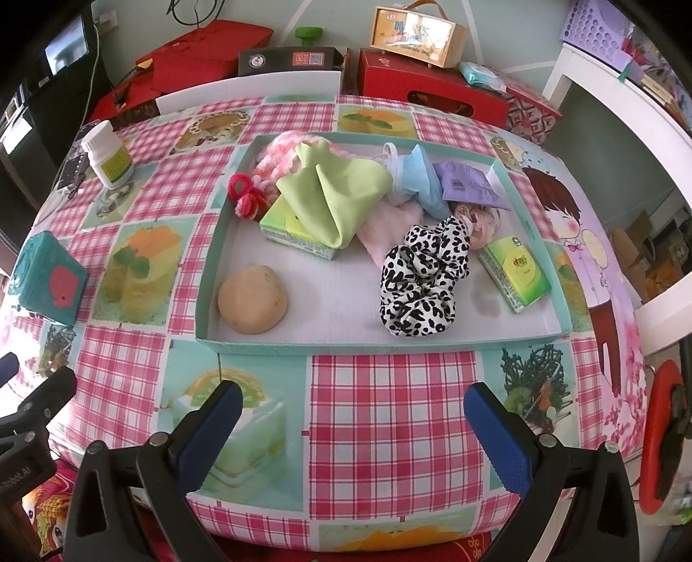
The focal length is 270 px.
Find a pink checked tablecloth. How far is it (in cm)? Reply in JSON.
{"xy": [389, 411], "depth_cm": 16.2}
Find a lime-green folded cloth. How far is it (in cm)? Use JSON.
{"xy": [335, 195], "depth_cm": 16.1}
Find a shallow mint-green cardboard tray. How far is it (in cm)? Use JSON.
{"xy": [208, 277], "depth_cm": 16.6}
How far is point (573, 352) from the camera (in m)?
0.186
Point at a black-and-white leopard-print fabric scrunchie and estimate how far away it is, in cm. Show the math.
Pixel: (422, 283)
Opposite edges: (381, 272), (464, 278)
Size in pixels = √((464 - 381)² + (278 - 272)²) = 83 px
True size ≈ 5.8 cm
Depth = focal length × true size / size in pixels = 270 × 5.8 / 83 = 18.9 cm
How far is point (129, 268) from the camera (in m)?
0.190
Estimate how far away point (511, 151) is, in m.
0.321
